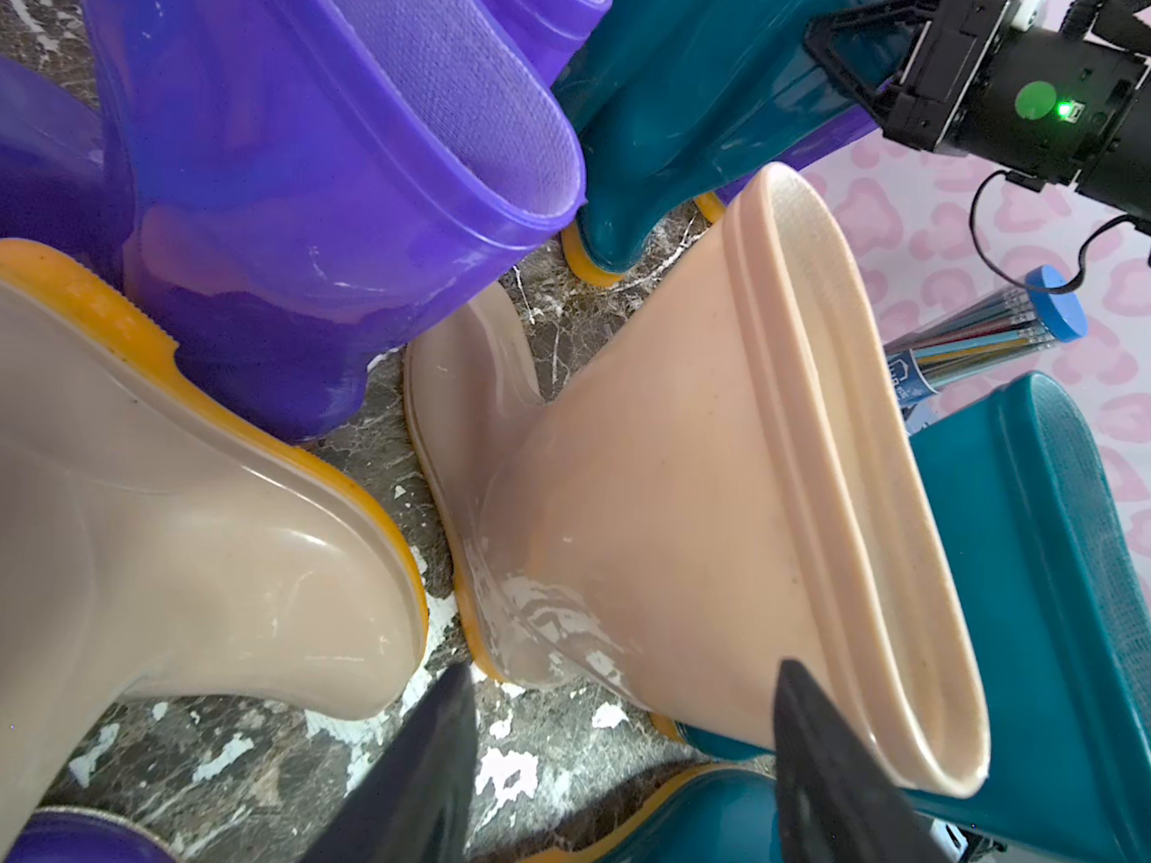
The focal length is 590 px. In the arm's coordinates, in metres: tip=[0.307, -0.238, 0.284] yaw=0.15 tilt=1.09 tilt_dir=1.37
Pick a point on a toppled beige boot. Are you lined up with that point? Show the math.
Toppled beige boot: pixel (27, 514)
Where the gripper would land, going straight down: (346, 706)
Error right in the picture ≈ -0.110 m
Error up in the picture ≈ 0.043 m
Picture right, in the arm's axes = (cos(yaw), sin(yaw)) = (cos(0.15), sin(0.15)) = (0.989, 0.149)
Picture up, in the arm's axes = (-sin(yaw), cos(yaw)) = (-0.149, 0.989)
Move = error right × picture right + error up × picture up = -0.110 × (0.989, 0.149) + 0.043 × (-0.149, 0.989) = (-0.115, 0.026) m
Goal = tip + move = (0.307, -0.238) + (-0.115, 0.026) = (0.192, -0.212) m
Distance to move = √((-0.115)² + 0.026²) = 0.118 m
Lined up (within 0.02 m)? 0.118 ≥ 0.02, so no
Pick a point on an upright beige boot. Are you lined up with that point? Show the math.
Upright beige boot: pixel (711, 469)
Where the gripper would land, going straight down: (346, 706)
Error right in the picture ≈ 0.058 m
Error up in the picture ≈ 0.058 m
Picture right, in the arm's axes = (cos(yaw), sin(yaw)) = (cos(0.15), sin(0.15)) = (0.989, 0.149)
Picture up, in the arm's axes = (-sin(yaw), cos(yaw)) = (-0.149, 0.989)
Move = error right × picture right + error up × picture up = 0.058 × (0.989, 0.149) + 0.058 × (-0.149, 0.989) = (0.049, 0.066) m
Goal = tip + move = (0.307, -0.238) + (0.049, 0.066) = (0.356, -0.172) m
Distance to move = √(0.049² + 0.066²) = 0.082 m
Lined up (within 0.02 m)? 0.082 ≥ 0.02, so no
